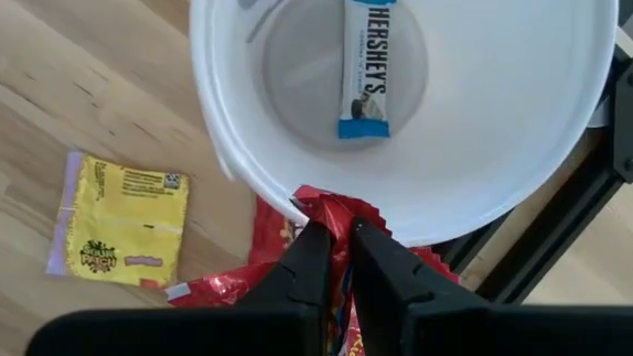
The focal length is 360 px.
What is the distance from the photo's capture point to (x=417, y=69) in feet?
0.767

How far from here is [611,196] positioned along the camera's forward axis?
0.839 feet

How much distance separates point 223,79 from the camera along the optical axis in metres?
0.123

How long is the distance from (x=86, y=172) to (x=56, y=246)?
55 millimetres

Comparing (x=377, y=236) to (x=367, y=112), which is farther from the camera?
(x=367, y=112)

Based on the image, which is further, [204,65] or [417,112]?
[417,112]

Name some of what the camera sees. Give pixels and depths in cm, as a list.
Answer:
- yellow packet (121,222): 22.8 cm
- blue-and-white bar (367,60): 22.3 cm

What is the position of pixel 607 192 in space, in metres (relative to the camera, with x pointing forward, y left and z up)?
(0.254, -0.204, -0.010)

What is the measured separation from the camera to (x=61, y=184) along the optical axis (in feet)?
0.744

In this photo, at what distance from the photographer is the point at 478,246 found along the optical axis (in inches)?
9.93

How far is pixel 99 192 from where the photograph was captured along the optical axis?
223 mm

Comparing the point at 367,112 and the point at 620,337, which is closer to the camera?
the point at 620,337

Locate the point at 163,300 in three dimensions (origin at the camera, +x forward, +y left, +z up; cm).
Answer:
(25.2, 10.8, -8.6)

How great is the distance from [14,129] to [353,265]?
23.8 cm

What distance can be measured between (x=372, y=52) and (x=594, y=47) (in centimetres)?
11.9

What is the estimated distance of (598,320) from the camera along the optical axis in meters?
0.035

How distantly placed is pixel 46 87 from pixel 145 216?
9.8 centimetres

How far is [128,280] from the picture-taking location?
0.781ft
